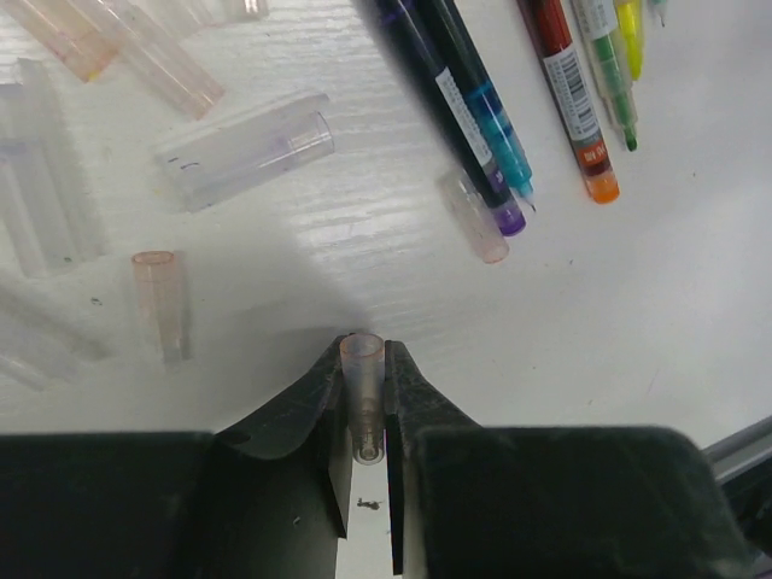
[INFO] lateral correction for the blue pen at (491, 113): 3.5 centimeters to the right
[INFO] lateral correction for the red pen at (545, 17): 5.0 centimeters to the right
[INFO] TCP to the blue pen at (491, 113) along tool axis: 4.5 centimeters
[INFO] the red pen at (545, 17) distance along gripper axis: 6.2 centimeters
